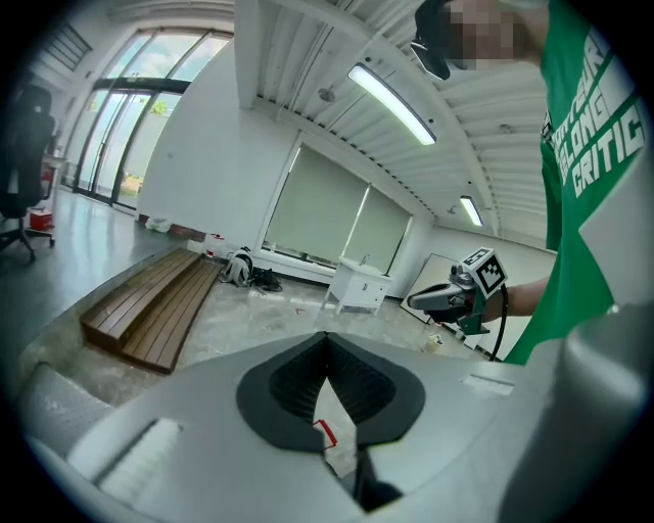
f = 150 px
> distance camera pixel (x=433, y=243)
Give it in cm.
Approximately 421.4 centimetres.
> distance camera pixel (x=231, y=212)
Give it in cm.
Approximately 227.0 centimetres.
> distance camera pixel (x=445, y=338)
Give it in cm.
Approximately 266.6 centimetres.
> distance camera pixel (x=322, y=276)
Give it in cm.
Approximately 328.4 centimetres.
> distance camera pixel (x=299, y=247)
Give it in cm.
Approximately 311.8 centimetres.
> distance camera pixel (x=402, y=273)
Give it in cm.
Approximately 429.6 centimetres.
